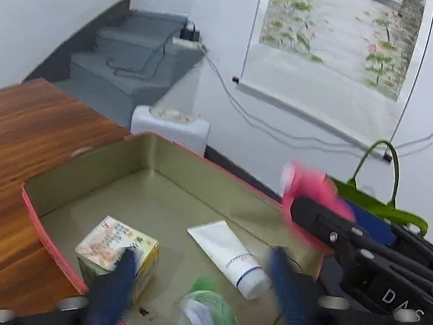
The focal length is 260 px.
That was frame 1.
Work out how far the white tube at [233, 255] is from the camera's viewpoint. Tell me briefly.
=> The white tube at [233, 255] sits about 228 mm away.
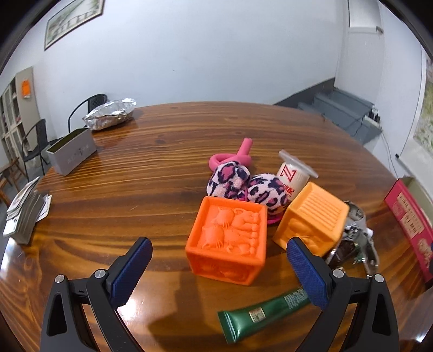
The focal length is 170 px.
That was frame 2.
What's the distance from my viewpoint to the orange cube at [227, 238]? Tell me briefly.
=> The depth is 111 mm.
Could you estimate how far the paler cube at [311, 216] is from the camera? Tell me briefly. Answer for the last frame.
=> Close to 124 mm.
